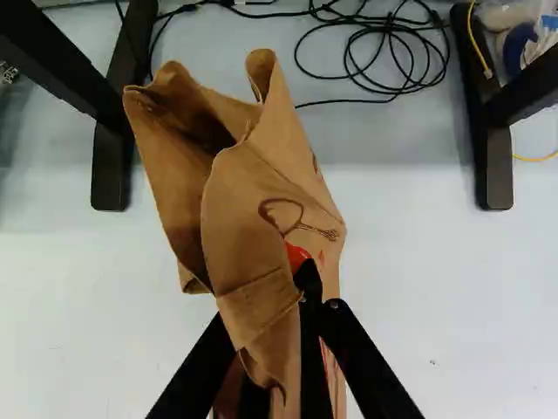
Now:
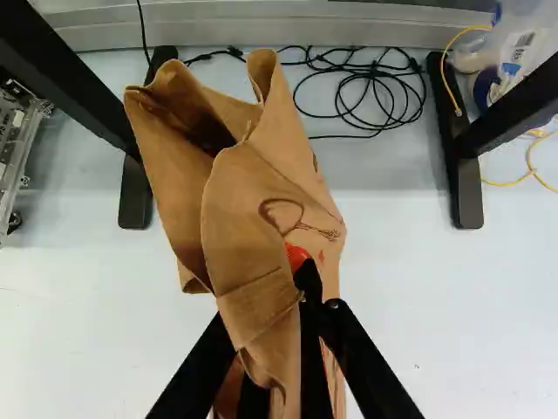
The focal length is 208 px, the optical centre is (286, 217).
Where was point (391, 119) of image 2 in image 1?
[409, 81]
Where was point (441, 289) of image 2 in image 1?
[462, 278]
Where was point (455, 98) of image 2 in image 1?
[484, 57]
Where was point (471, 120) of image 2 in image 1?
[501, 85]
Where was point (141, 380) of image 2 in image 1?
[125, 378]
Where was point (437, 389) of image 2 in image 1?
[453, 387]
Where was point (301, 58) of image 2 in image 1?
[303, 8]
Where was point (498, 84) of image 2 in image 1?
[534, 41]
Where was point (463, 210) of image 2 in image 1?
[491, 189]
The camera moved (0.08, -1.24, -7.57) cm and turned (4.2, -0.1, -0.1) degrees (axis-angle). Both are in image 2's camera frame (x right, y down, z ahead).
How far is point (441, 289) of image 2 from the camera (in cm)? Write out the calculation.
Same point in image 1: (462, 278)
Lens distortion: small
Corrected for the turn = (462, 278) rotated by (-4.2, 0.1, 0.1) degrees = (467, 295)
Shift in x = 467 − 441 = 26 px
Pixels from centre = 467 − 286 = 181 px
Depth = (focal length × move right − pixels from centre × move ahead) / shift = (208 × 0.08 − 181 × (-7.57)) / 26 = (16.64 − (-1370.17)) / 26 = 1386.81 / 26 = 53.3 cm
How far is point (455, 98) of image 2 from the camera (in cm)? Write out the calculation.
Same point in image 1: (484, 57)
Lens distortion: too large to triangulate
Depth ≈ 61.9 cm
